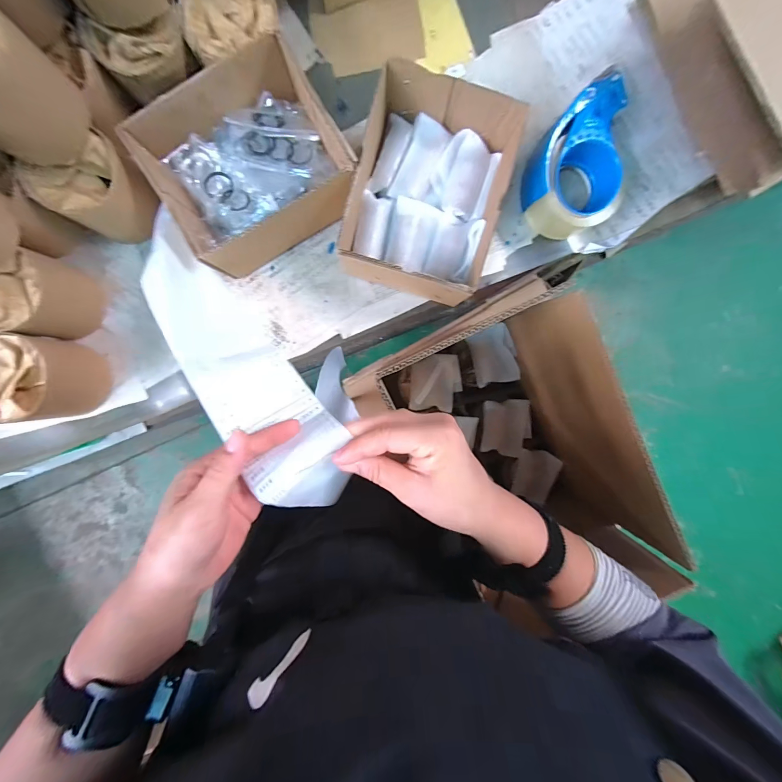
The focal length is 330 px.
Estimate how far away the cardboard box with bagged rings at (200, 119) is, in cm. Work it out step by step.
Endpoints: (195, 74), (302, 242)
True size ≈ 22.2 cm
Apparent size = sqrt((302 - 195)^2 + (242 - 74)^2) = 199 px
Distance from the camera = focal length * true size / apparent size = 330 * 22.2 / 199 = 36.8 cm
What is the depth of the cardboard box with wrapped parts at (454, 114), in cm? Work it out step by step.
Endpoints: (461, 78), (396, 290)
True size ≈ 25.7 cm
Apparent size = sqrt((461 - 396)^2 + (290 - 78)^2) = 222 px
Distance from the camera = focal length * true size / apparent size = 330 * 25.7 / 222 = 38.2 cm
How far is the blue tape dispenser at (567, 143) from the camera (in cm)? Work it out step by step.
Endpoints: (619, 71), (535, 235)
True size ≈ 22.2 cm
Apparent size = sqrt((619 - 535)^2 + (235 - 71)^2) = 184 px
Distance from the camera = focal length * true size / apparent size = 330 * 22.2 / 184 = 39.8 cm
